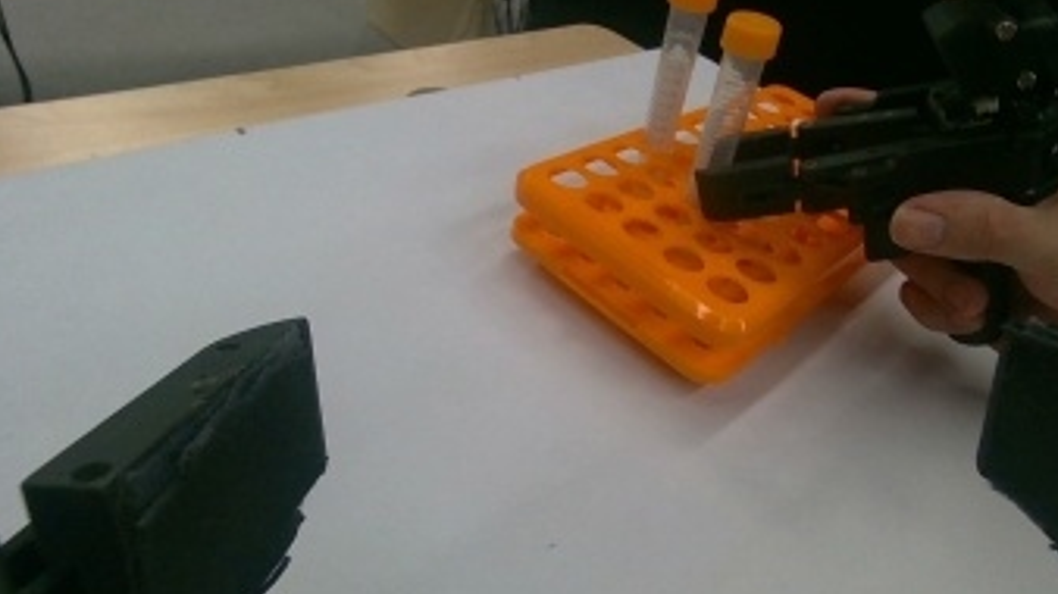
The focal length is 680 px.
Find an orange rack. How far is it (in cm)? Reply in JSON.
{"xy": [705, 286], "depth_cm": 26.7}
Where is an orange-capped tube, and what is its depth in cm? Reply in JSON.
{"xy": [687, 32], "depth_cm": 29.6}
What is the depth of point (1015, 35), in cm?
23.6
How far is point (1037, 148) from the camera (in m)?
0.237
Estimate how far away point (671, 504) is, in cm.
24.8
